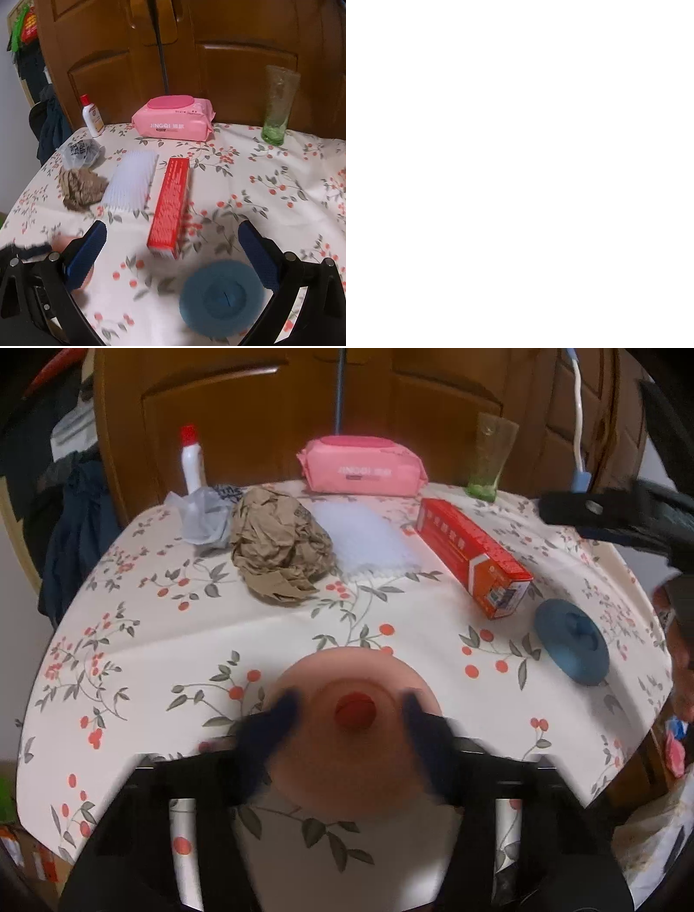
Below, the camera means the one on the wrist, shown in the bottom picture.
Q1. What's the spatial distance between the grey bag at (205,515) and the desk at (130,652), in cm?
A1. roughly 12.7 cm

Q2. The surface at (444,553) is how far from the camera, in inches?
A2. The camera is 9.1 in from the surface at (444,553).

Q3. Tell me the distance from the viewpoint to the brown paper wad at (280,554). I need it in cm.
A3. 15.7 cm or so.

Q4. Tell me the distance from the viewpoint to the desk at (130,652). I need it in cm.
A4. 15.3 cm.

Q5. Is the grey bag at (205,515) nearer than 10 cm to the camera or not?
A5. No.

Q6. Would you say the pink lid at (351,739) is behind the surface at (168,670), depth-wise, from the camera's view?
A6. No.

